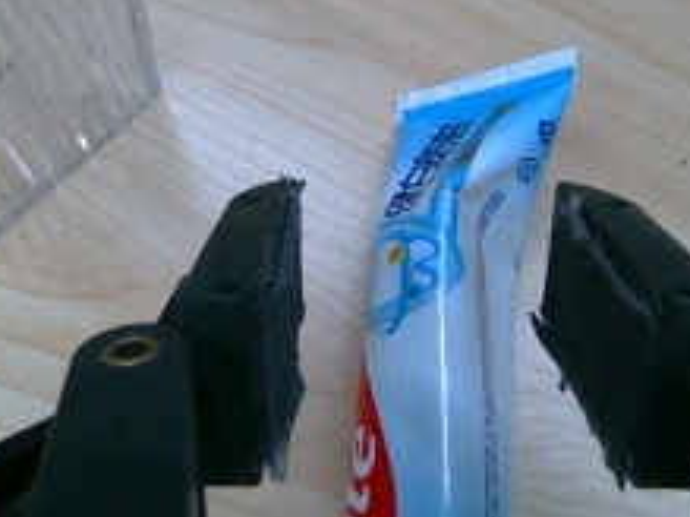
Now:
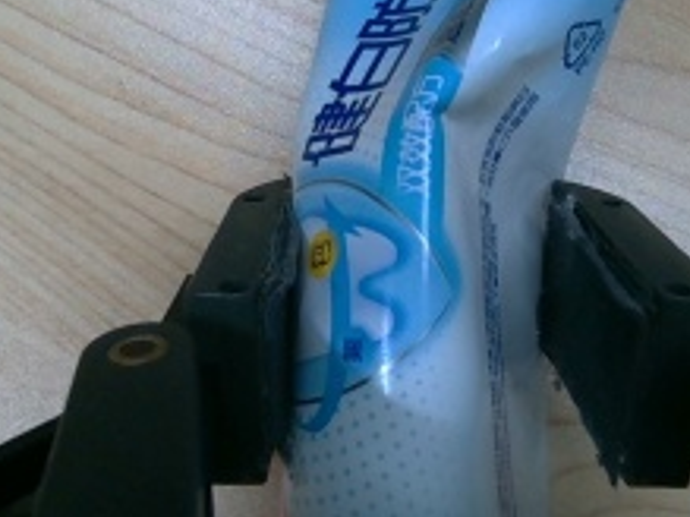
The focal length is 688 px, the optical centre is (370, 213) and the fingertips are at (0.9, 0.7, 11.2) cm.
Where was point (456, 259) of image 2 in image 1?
[463, 257]
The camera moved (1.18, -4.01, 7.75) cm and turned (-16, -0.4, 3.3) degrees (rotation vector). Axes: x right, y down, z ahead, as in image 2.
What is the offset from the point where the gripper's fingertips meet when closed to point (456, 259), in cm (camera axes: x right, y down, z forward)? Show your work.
In image 1: (463, 257)
Lens distortion: small
With the camera's turn undone = (463, 257) rotated by (16, 0.4, -3.3) degrees = (467, 57)
Shift in y = 57 − 259 = -202 px
Pixels from centre = 57 − 213 = -156 px
Depth = (focal length × move down − pixels from centre × move ahead) ÷ shift = (688 × (-4.01) − (-156) × 7.75) ÷ (-202) = (-2758.88 − (-1209)) ÷ (-202) = -1549.88 ÷ (-202) = 7.7 cm
Right of the camera = (x − centre x) × depth ÷ focal length = (456 − 370) × 7.7 ÷ 688 = 1.0 cm
Down from the camera = (y − centre y) × depth ÷ focal length = (259 − 213) × 7.7 ÷ 688 = 0.5 cm
From the fingertips = (right, down, depth) − fingertips = (1.0, 0.5, 7.7) − (0.9, 0.7, 11.2) = (0.1, -0.2, -3.5) cm
Is that point where the fingertips would close? maybe
